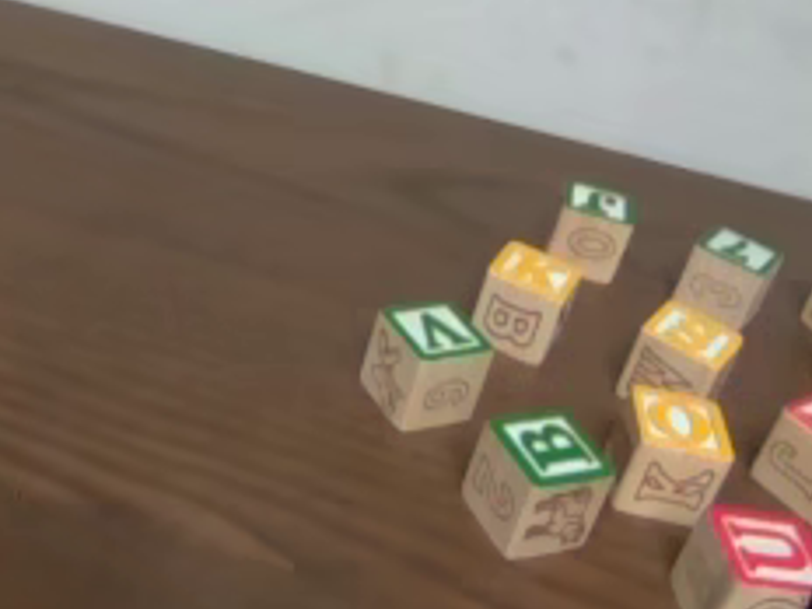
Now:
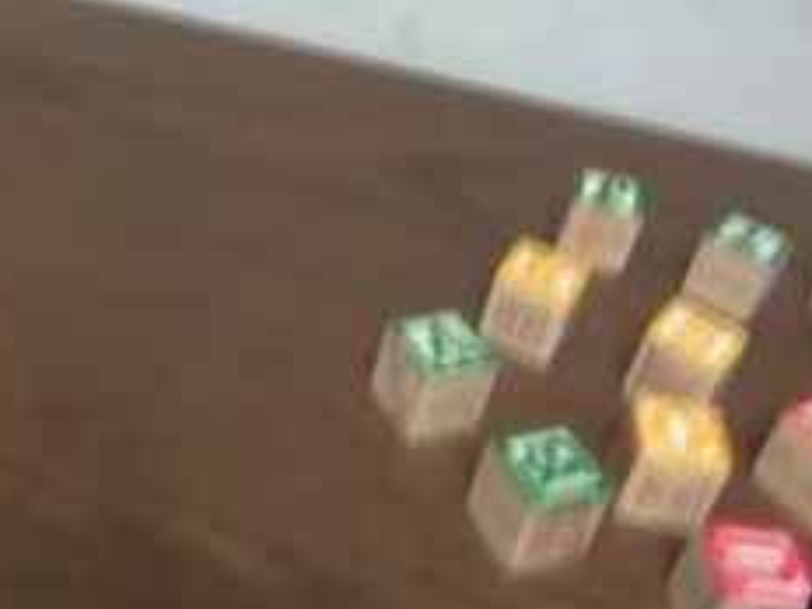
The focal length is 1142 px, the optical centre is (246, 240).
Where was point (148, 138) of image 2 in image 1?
[131, 142]
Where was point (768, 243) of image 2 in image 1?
[757, 257]
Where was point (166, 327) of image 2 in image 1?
[148, 316]
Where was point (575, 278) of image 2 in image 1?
[566, 280]
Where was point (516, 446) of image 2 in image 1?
[512, 432]
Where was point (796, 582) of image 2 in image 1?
[805, 572]
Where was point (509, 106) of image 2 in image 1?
[493, 129]
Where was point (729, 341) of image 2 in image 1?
[724, 342]
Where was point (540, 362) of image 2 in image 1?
[532, 361]
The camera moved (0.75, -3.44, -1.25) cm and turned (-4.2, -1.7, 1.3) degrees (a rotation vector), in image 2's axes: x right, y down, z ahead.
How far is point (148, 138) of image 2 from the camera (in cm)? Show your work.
In image 1: (131, 142)
Lens distortion: small
Without the rotation = (131, 142) rotated by (4.2, 1.7, -1.3) degrees = (161, 60)
Parallax in y = 60 − 138 = -78 px
Pixels from centre = 60 − 240 = -180 px
Depth = (focal length × move down − pixels from centre × move ahead) / parallax = (1142 × (-3.44) − (-180) × (-1.25)) / (-78) = (-3928.48 − 225) / (-78) = -4153.48 / (-78) = 53.2 cm
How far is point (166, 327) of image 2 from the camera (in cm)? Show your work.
In image 1: (148, 316)
Lens distortion: small
Without the rotation = (148, 316) rotated by (4.2, 1.7, -1.3) degrees = (183, 234)
Parallax in y = 234 − 327 = -93 px
Pixels from centre = 234 − 240 = -6 px
Depth = (focal length × move down − pixels from centre × move ahead) / parallax = (1142 × (-3.44) − (-6) × (-1.25)) / (-93) = (-3928.48 − 7.5) / (-93) = -3935.98 / (-93) = 42.3 cm
